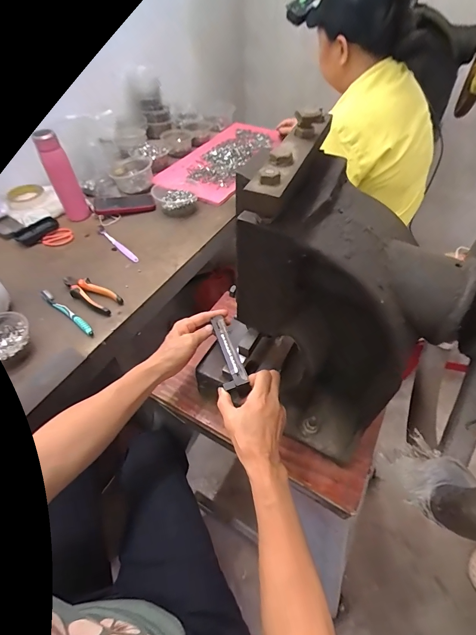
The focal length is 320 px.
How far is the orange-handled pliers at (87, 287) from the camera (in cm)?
69.9
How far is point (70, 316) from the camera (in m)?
0.658
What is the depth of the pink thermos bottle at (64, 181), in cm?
85.5
